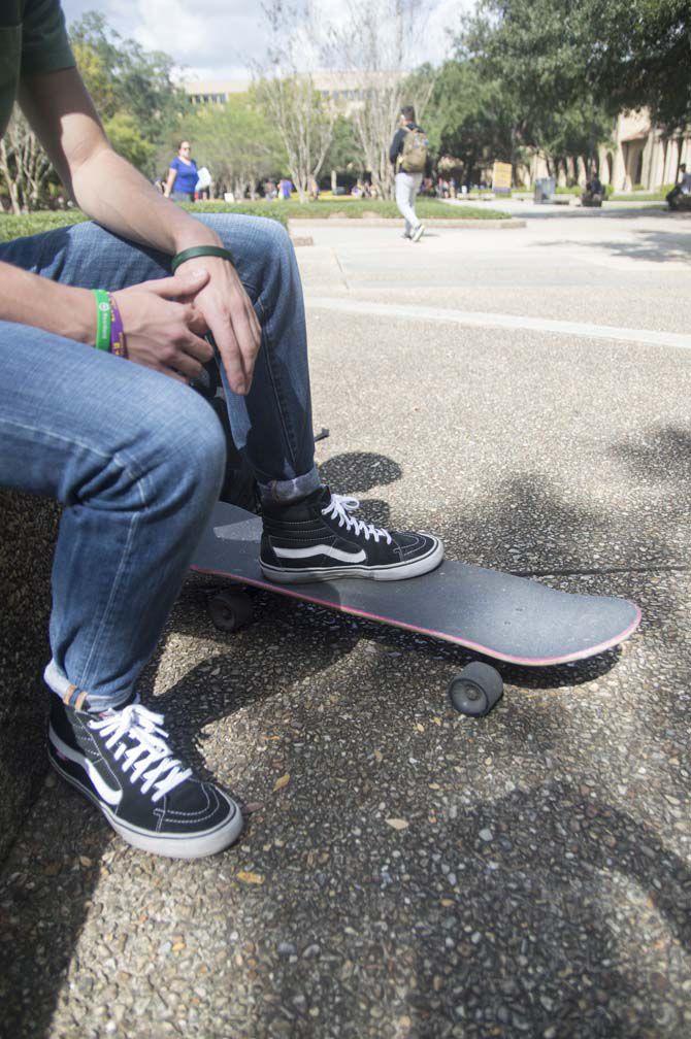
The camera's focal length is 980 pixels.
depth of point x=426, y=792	1.2 metres
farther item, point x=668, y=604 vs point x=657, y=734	point x=668, y=604
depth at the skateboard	1.4 metres
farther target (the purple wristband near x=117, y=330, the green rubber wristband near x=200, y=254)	the green rubber wristband
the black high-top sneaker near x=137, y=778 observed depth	1.1 metres
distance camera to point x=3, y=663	1.2 metres
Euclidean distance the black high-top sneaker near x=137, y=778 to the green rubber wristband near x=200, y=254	0.7 metres
